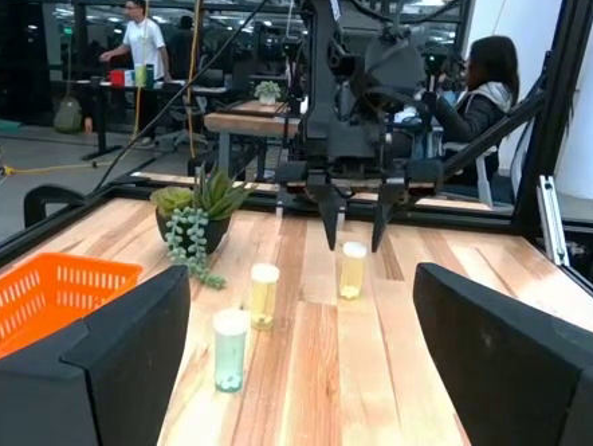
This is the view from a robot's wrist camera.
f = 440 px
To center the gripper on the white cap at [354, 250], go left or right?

right

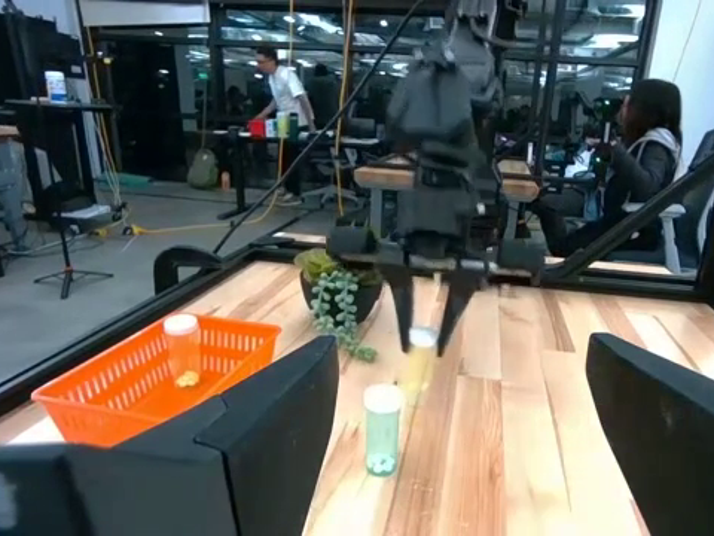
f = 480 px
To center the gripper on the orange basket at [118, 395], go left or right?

left

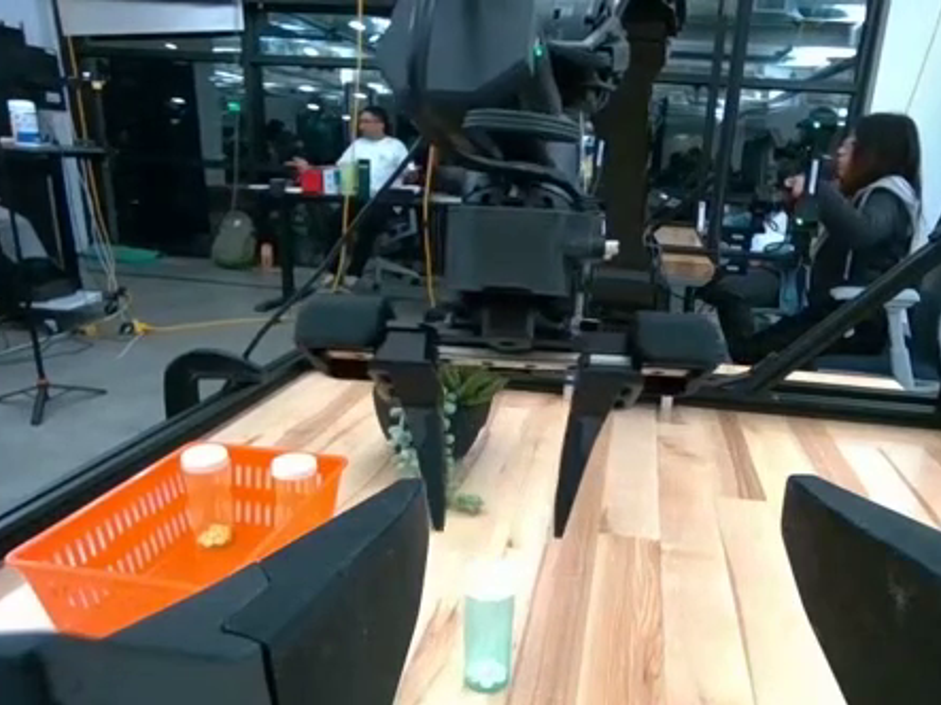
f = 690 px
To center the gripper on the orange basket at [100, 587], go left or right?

left

